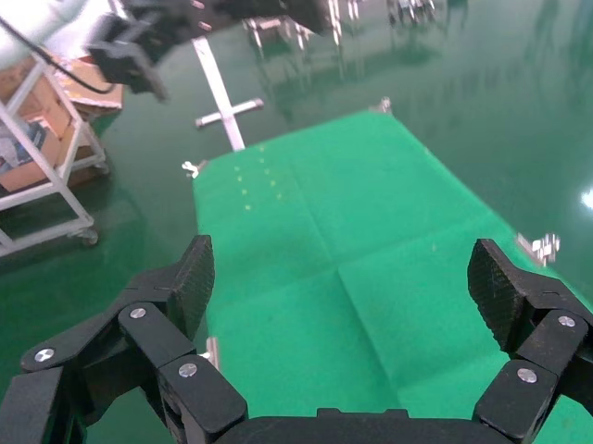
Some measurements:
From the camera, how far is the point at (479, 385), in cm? 53.0 cm.
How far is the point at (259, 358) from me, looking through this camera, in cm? 66.3 cm.
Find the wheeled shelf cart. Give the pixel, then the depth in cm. (47, 167), 149.1 cm
